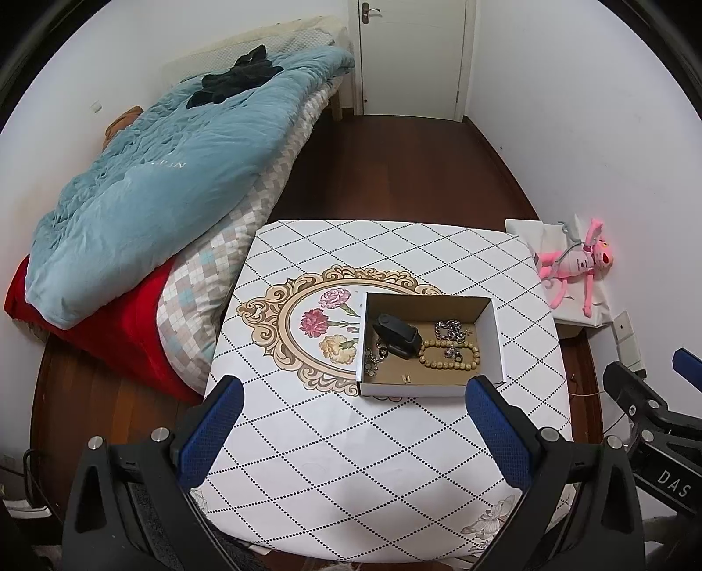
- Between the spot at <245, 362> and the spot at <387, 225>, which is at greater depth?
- The spot at <387, 225>
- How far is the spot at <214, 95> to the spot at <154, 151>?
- 23.6 inches
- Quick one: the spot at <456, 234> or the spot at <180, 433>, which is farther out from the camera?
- The spot at <456, 234>
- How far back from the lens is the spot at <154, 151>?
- 25.7 inches
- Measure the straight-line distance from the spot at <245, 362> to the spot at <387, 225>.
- 13.8 inches
